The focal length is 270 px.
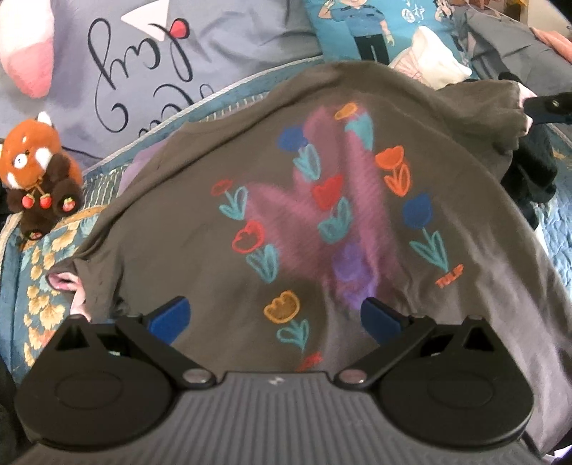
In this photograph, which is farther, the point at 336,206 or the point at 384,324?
the point at 336,206

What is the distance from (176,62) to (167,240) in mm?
396

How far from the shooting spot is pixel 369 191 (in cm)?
21.9

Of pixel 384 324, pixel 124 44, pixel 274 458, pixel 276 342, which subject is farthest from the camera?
pixel 124 44

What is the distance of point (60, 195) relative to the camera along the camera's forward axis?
37.2 centimetres

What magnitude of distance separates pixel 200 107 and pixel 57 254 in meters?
0.40

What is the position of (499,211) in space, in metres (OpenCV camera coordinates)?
(0.173, -0.017, 0.152)

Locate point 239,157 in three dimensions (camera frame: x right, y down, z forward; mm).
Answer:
(-39, -79, 271)

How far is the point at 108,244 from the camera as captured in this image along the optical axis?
275mm

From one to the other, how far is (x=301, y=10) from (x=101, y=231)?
538 millimetres

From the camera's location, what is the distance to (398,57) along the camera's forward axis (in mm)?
321

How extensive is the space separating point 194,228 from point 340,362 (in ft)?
0.58

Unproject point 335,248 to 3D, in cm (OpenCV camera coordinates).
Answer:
(5.0, 1.3, 22.1)

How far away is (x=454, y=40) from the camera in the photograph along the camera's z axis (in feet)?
1.14

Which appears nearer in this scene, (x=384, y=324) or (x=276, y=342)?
(x=384, y=324)

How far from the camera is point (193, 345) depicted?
210 mm

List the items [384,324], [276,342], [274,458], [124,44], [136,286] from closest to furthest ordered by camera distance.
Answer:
[274,458], [384,324], [276,342], [136,286], [124,44]

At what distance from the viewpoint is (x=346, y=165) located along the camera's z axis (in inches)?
9.17

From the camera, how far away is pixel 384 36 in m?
0.34

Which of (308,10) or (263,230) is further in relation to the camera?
(308,10)

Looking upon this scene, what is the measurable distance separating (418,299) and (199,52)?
1.776 feet

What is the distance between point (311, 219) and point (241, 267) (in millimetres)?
75

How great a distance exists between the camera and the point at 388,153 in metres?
0.21
